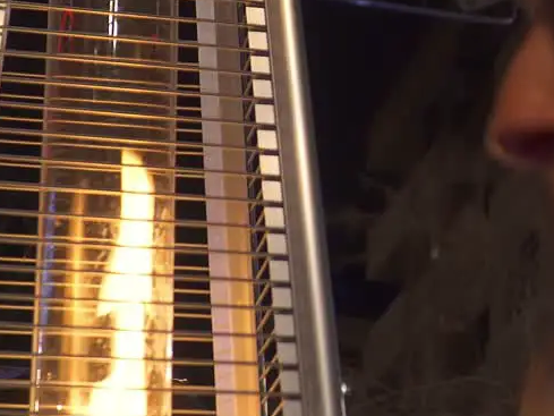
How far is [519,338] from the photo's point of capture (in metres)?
5.05

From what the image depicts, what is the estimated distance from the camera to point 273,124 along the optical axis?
4.25ft

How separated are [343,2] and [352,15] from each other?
0.54 meters

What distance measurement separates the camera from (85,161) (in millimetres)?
1337

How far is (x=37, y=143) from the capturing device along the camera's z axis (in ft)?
4.49

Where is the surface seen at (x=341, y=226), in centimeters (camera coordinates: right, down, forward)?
(25, 7, 587)

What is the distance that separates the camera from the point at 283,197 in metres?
1.26

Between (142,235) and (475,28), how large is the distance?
472cm

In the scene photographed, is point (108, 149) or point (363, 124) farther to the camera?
point (363, 124)

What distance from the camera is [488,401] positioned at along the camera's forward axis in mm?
5210

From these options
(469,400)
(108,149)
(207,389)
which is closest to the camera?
(207,389)

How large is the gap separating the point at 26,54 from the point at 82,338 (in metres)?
0.24

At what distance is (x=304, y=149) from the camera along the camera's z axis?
1.25 metres

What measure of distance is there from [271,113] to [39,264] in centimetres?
23

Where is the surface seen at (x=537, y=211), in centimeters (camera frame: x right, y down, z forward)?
(10, 0, 56)

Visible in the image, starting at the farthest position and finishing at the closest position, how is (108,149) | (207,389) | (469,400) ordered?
(469,400), (108,149), (207,389)

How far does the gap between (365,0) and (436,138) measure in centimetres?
197

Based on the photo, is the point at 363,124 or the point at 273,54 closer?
the point at 273,54

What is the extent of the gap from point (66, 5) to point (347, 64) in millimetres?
3601

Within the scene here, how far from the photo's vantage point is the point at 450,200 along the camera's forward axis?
5798 mm

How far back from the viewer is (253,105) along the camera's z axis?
134 centimetres

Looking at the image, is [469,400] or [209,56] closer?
[209,56]

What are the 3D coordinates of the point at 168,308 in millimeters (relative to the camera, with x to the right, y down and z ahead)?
(-91, 85, 1288)
